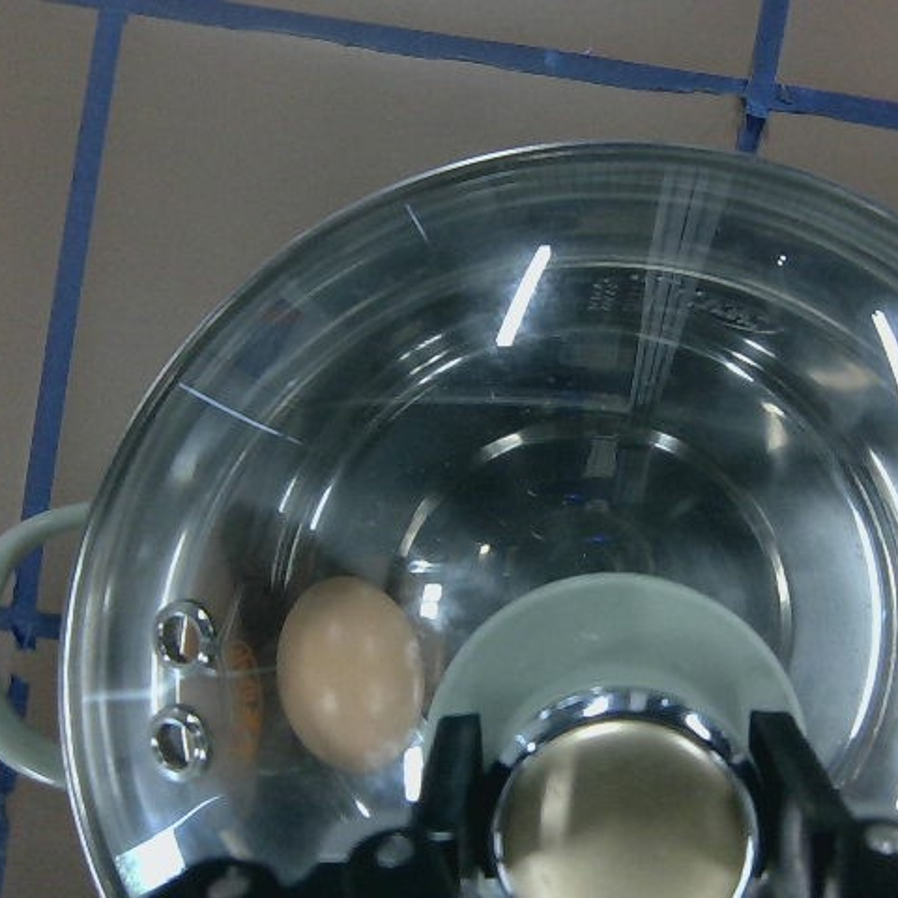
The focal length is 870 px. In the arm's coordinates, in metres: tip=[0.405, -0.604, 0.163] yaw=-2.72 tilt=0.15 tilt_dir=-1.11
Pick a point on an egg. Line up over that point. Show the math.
Egg: at (350, 668)
Spot straight below the gripper: (612, 762)
Error right in the image ≈ -0.063 m
Error up in the image ≈ 0.005 m
Image right, in the arm's axes = (cos(yaw), sin(yaw)) = (cos(-2.72), sin(-2.72)) = (-0.912, -0.409)
Image up, in the arm's axes = (-sin(yaw), cos(yaw)) = (0.409, -0.912)
Move = error right * image right + error up * image up = -0.063 * (-0.912, -0.409) + 0.005 * (0.409, -0.912) = (0.060, 0.021) m
Goal = tip + move = (0.405, -0.604) + (0.060, 0.021) = (0.465, -0.583) m
Distance to move = sqrt(0.060^2 + 0.021^2) = 0.064 m
Lined up to begin with (within 0.02 m)? 0.064 >= 0.02, so no
